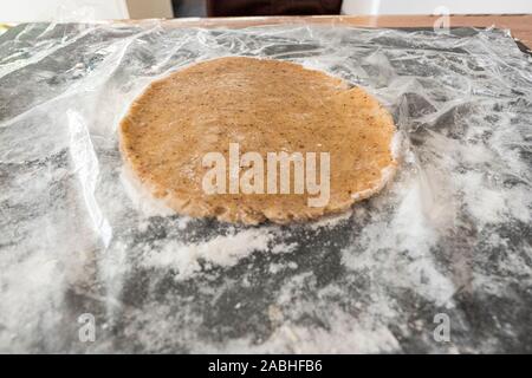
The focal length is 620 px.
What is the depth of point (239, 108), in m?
0.646
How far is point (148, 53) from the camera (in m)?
0.771
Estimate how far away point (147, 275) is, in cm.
50.4
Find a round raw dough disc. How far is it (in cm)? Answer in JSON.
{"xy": [261, 130], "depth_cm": 62.0}
